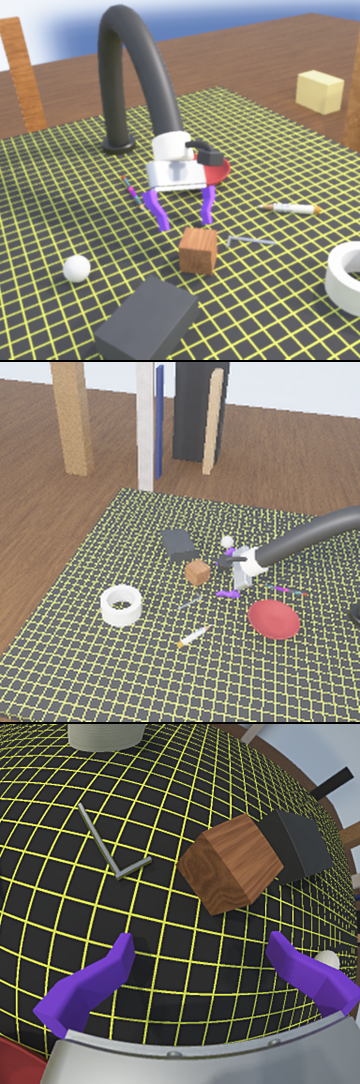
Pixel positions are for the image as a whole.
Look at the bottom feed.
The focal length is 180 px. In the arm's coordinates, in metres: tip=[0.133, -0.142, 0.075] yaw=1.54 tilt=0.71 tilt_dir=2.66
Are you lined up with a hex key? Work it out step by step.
Hex key: at (105, 850)
Going straight down, the gripper lands at: (188, 945)
Gap right in the picture ≈ -0.071 m
Gap up in the picture ≈ 0.069 m
Picture right, in the arm's axes = (cos(yaw), sin(yaw)) = (cos(1.54), sin(1.54)) = (0.031, 1.000)
Picture up, in the arm's axes = (-sin(yaw), cos(yaw)) = (-1.000, 0.031)
Move = gap right · picture right + gap up · picture up = -0.071 · (0.031, 1.000) + 0.069 · (-1.000, 0.031) = (-0.071, -0.069) m
New position = tip + move = (0.133, -0.142) + (-0.071, -0.069) = (0.062, -0.211) m
Length of the move = √((-0.071)² + (-0.069)²) = 0.099 m
Lined up (within 0.02 m)? 0.099 ≥ 0.02, so no
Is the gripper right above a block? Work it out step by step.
Block: at (230, 865)
Going straight down, the gripper lands at: (188, 945)
Gap right in the picture ≈ 0.005 m
Gap up in the picture ≈ 0.047 m
Picture right, in the arm's axes = (cos(yaw), sin(yaw)) = (cos(1.54), sin(1.54)) = (0.031, 1.000)
Picture up, in the arm's axes = (-sin(yaw), cos(yaw)) = (-1.000, 0.031)
Move = gap right · picture right + gap up · picture up = 0.005 · (0.031, 1.000) + 0.047 · (-1.000, 0.031) = (-0.047, 0.006) m
New position = tip + move = (0.133, -0.142) + (-0.047, 0.006) = (0.086, -0.136) m
Length of the move = √((-0.047)² + 0.006²) = 0.047 m
Lined up (within 0.02 m)? 0.047 ≥ 0.02, so no
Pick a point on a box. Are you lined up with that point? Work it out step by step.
Box: at (295, 845)
Going straight down, the gripper lands at: (188, 945)
Gap right in the picture ≈ 0.115 m
Gap up in the picture ≈ 0.102 m
Picture right, in the arm's axes = (cos(yaw), sin(yaw)) = (cos(1.54), sin(1.54)) = (0.031, 1.000)
Picture up, in the arm's axes = (-sin(yaw), cos(yaw)) = (-1.000, 0.031)
Move = gap right · picture right + gap up · picture up = 0.115 · (0.031, 1.000) + 0.102 · (-1.000, 0.031) = (-0.098, 0.118) m
New position = tip + move = (0.133, -0.142) + (-0.098, 0.118) = (0.035, -0.024) m
Length of the move = √((-0.098)² + 0.118²) = 0.153 m
Lined up (within 0.02 m)? 0.153 ≥ 0.02, so no
